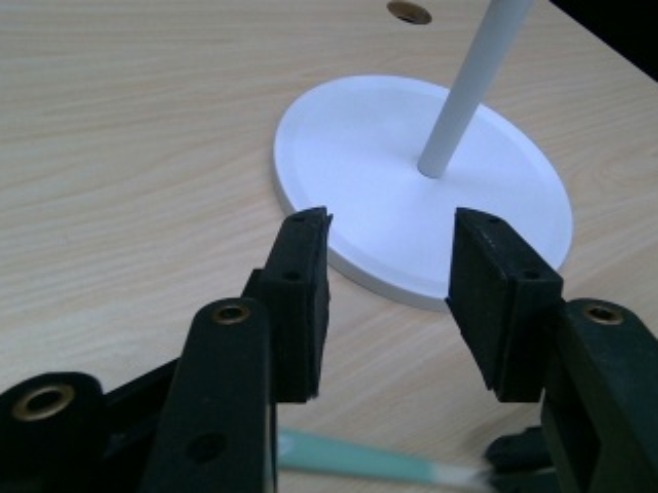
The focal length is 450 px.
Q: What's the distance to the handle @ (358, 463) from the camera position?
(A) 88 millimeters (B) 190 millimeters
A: B
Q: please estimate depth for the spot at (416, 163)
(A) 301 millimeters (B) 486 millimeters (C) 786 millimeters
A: A
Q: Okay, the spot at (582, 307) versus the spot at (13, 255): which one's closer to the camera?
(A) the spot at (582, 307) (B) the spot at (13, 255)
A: A
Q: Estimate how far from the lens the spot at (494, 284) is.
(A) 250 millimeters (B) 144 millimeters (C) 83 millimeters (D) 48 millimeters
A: C
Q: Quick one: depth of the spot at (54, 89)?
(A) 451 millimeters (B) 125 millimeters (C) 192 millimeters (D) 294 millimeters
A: D
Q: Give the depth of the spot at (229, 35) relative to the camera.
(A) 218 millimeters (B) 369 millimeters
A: B
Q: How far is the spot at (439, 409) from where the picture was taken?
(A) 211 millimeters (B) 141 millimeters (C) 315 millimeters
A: A
